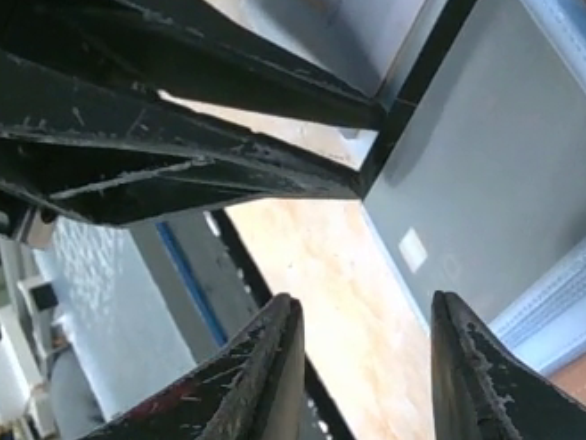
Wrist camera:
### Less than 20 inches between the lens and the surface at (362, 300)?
Yes.

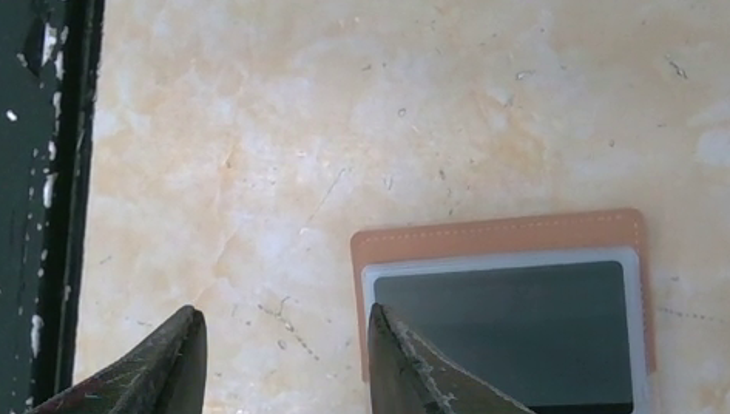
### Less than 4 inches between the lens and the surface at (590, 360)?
No.

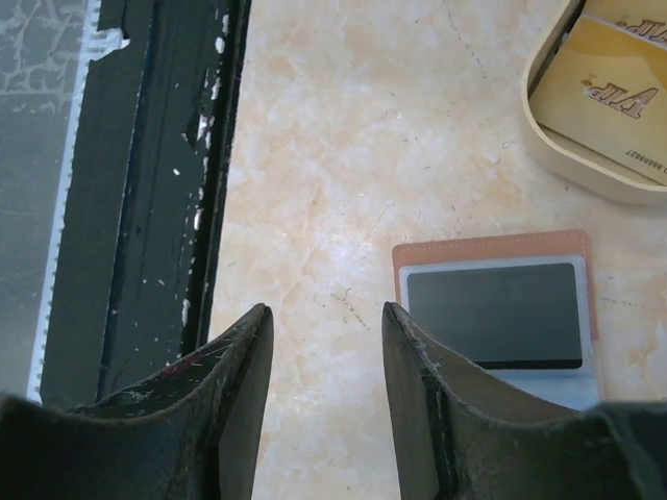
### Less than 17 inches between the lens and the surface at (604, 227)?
Yes.

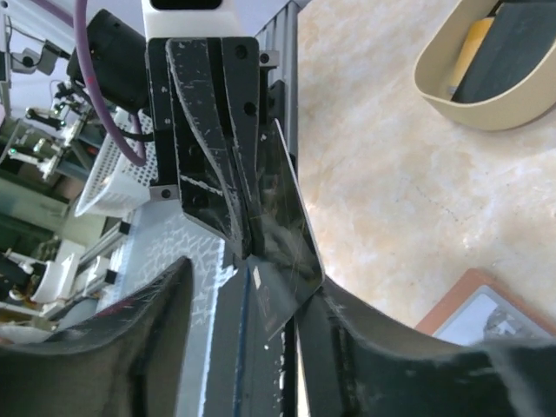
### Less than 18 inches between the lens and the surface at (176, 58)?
Yes.

